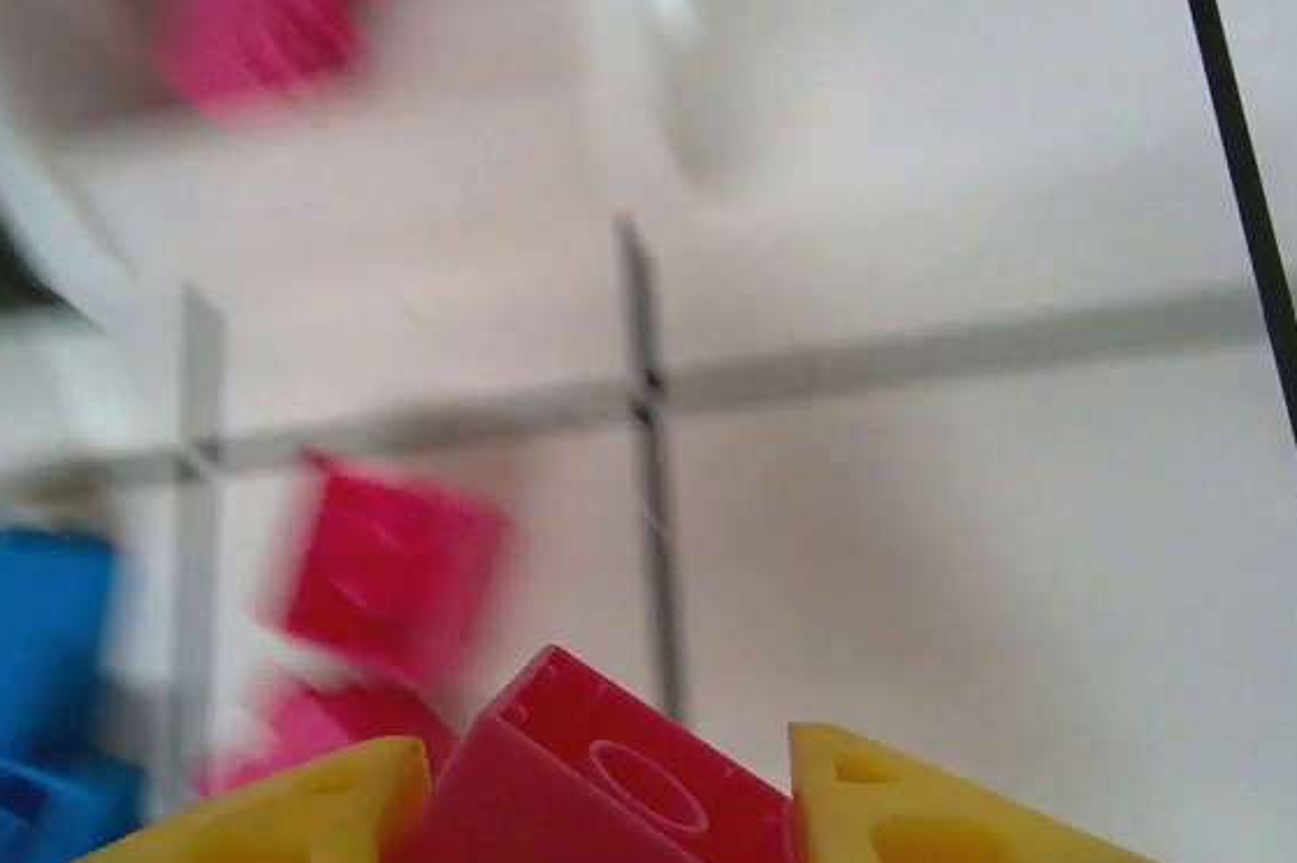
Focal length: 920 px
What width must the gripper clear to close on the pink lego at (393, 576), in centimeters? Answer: 3.3 cm
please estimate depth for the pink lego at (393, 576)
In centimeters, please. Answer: 15.4 cm
